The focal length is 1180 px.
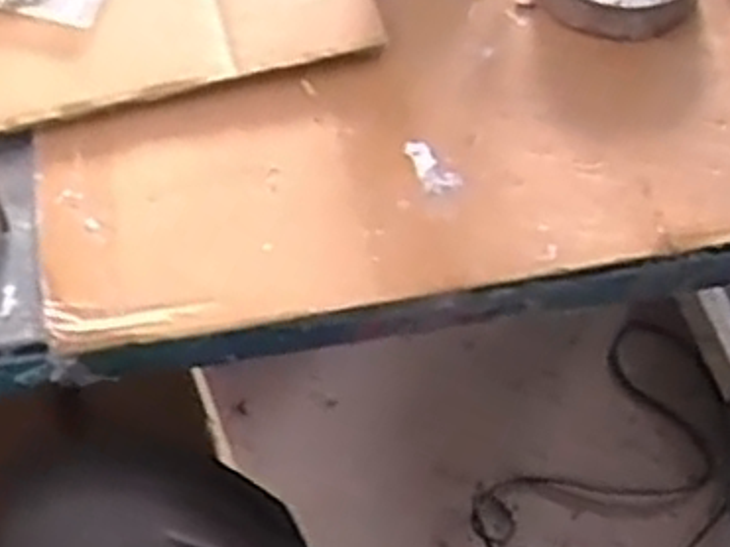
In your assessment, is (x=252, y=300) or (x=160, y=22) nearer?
(x=252, y=300)

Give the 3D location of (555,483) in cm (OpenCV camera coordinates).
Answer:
(19.1, 21.0, 118.0)

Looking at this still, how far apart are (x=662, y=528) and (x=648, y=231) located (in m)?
0.562

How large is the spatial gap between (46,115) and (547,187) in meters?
0.289

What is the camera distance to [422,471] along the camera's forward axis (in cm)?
118.6

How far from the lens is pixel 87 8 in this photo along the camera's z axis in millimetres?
707

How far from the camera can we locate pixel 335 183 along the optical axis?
2.182 feet

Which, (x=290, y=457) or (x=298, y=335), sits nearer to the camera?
(x=298, y=335)

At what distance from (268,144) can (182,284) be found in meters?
0.103

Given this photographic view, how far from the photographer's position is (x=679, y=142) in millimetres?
673

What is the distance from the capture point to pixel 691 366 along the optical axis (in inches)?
47.65

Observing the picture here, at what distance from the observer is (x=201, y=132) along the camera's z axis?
684 millimetres

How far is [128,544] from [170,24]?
30.8cm

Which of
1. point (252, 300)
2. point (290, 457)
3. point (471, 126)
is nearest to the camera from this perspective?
point (252, 300)

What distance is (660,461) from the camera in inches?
46.92

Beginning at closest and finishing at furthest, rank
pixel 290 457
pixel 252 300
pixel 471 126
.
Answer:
pixel 252 300 → pixel 471 126 → pixel 290 457

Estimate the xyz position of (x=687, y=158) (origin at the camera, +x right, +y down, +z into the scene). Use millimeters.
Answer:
(183, -65, 664)

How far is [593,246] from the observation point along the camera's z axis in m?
0.645

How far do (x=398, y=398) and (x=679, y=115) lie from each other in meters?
0.585

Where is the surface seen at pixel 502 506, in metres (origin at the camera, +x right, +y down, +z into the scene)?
(0.134, 0.227, 1.149)

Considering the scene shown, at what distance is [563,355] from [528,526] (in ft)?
0.616

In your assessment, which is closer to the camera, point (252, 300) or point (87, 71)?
point (252, 300)

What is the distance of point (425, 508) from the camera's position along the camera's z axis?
1.158 meters
